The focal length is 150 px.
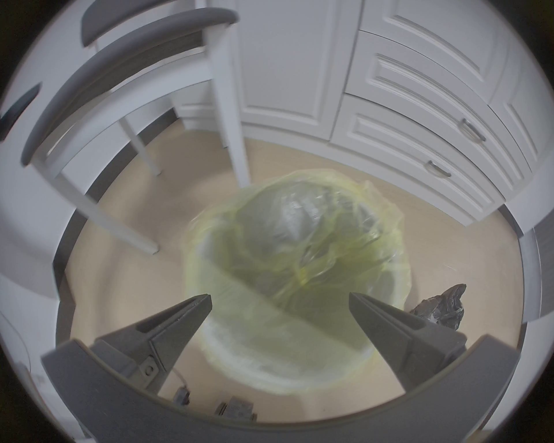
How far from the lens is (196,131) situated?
0.678 meters

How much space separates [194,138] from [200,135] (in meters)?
0.037

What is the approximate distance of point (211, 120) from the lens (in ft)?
1.963

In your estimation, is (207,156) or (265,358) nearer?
(265,358)

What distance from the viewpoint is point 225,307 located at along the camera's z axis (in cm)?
13.0

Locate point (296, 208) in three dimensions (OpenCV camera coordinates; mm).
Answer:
(25, -17, 182)

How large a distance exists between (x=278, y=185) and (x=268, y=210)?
3.3 cm

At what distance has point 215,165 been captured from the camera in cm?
54.3

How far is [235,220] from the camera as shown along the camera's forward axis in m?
0.175

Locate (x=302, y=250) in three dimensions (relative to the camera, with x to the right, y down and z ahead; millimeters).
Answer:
(38, 41, 210)

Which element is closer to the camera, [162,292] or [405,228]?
[162,292]

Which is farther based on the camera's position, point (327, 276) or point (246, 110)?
point (246, 110)

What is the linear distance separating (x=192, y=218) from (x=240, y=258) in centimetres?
33.3

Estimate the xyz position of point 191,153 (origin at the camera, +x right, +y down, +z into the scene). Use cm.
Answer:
(-38.6, -30.9, 58.9)

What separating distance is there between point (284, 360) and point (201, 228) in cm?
15.7

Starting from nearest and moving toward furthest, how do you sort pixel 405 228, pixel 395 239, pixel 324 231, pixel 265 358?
pixel 265 358, pixel 395 239, pixel 324 231, pixel 405 228

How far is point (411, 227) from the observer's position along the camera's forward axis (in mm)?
415

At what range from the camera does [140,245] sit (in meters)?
0.318

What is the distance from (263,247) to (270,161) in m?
0.435

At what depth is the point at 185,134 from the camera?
676mm

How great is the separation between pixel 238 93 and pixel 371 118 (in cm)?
46.0

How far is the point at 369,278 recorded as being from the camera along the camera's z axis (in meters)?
0.153

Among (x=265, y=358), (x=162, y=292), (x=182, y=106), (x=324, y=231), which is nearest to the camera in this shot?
(x=265, y=358)
